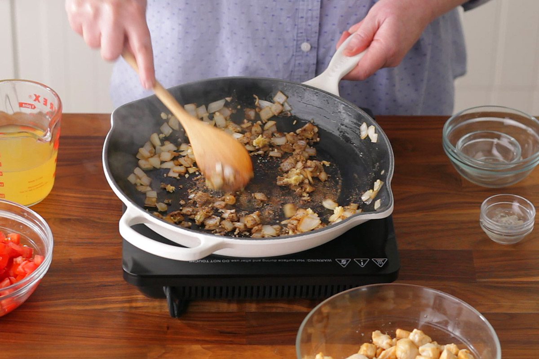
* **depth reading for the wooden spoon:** 111.2 cm.
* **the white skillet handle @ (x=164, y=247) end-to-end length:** 9.7 cm.
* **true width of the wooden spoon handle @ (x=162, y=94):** 1.2 cm.
